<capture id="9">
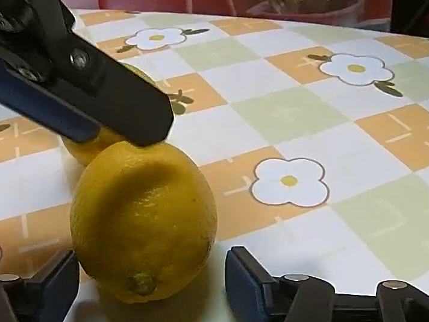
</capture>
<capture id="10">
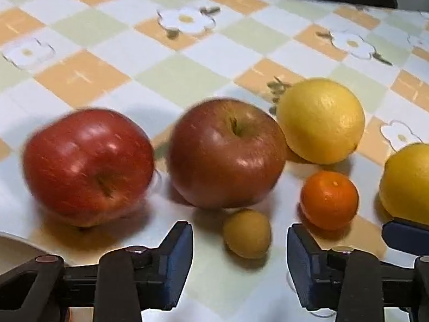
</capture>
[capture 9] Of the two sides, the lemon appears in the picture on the left.
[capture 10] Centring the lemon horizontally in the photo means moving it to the left.
